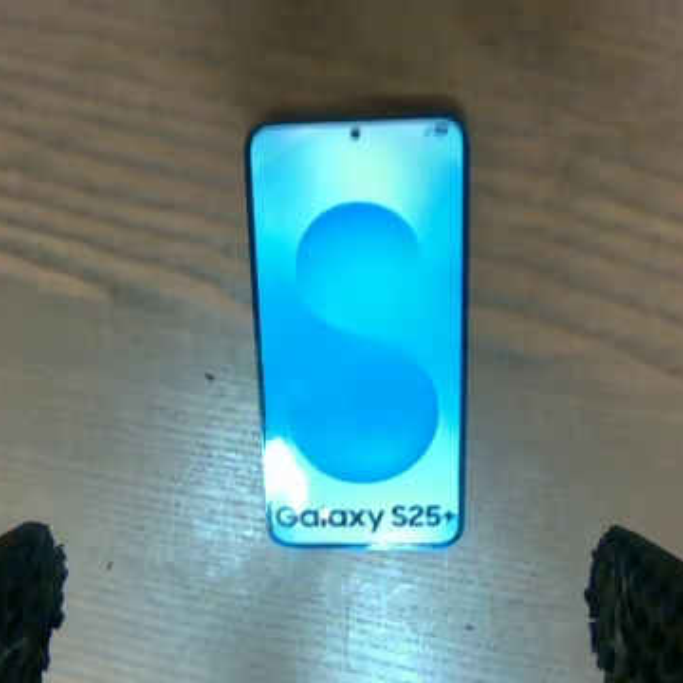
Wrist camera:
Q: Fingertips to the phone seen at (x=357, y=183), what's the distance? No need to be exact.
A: ~0.14 m
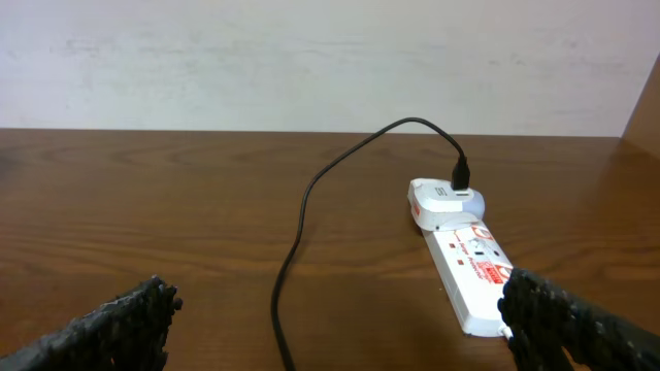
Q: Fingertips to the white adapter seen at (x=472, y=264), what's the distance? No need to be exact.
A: ~0.24 m
